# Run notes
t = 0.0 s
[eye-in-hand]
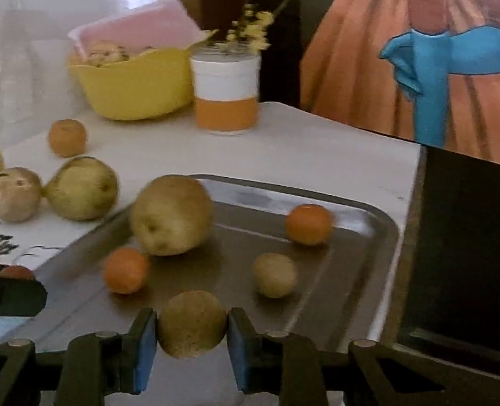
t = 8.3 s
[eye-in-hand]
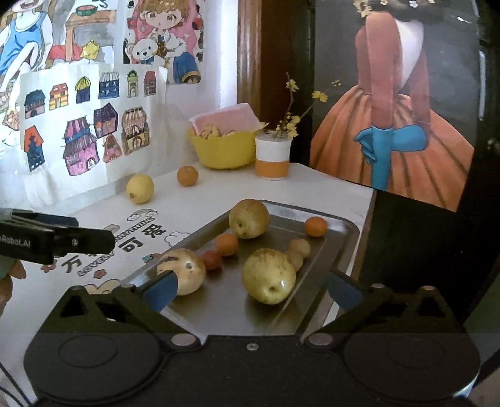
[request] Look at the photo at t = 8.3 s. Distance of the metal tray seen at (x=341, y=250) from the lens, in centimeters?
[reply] 28.7
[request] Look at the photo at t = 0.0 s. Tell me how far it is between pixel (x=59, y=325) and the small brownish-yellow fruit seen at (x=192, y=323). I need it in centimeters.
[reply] 12.3
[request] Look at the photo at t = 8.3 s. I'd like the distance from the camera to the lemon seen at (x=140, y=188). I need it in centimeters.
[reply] 39.7
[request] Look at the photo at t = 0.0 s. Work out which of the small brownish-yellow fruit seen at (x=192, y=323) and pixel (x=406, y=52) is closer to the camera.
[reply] small brownish-yellow fruit seen at (x=192, y=323)
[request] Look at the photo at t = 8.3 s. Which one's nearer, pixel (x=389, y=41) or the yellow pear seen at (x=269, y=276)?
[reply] yellow pear seen at (x=269, y=276)
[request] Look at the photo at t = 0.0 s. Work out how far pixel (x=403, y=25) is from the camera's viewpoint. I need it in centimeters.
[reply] 63.1
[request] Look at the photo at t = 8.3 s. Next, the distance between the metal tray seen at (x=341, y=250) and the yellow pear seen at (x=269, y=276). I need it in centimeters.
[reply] 13.5
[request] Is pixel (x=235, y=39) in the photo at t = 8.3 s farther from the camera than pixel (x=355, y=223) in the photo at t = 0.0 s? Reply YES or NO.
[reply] YES.
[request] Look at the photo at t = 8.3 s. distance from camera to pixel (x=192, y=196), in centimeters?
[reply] 45.5
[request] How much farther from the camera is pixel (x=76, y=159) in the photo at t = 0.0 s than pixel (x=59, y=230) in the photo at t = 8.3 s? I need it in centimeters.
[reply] 17.9
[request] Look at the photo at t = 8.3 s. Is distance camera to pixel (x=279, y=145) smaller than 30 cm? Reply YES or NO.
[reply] NO.
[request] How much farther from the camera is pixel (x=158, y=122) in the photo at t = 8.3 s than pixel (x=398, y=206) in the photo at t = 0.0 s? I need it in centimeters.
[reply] 16.3
